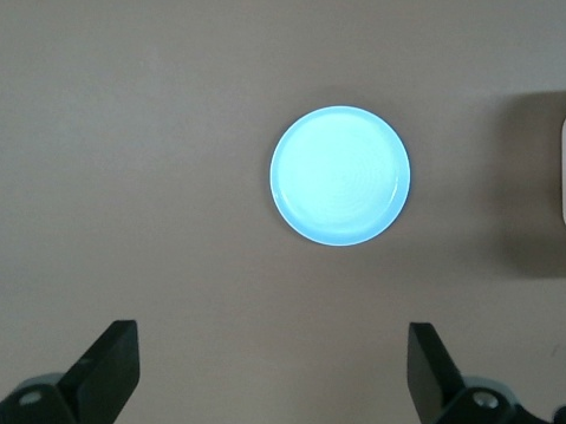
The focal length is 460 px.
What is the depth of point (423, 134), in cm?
62.5
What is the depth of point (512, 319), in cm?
63.9
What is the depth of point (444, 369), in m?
0.12
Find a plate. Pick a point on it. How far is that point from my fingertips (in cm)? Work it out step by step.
Where the fingertips would meet: pixel (272, 348), depth ≈ 16.4 cm
Plate: pixel (340, 167), depth ≈ 62.2 cm
Ahead = object depth - fingertip depth = 62.2 - 16.4 = 45.8 cm
Right of the fingertips ≈ 6.4 cm
Down from the fingertips ≈ -7.3 cm
Straight-line distance = √(ahead² + right² + down²) = √(45.8² + 6.4² + (-7.3)²) = 46.8 cm
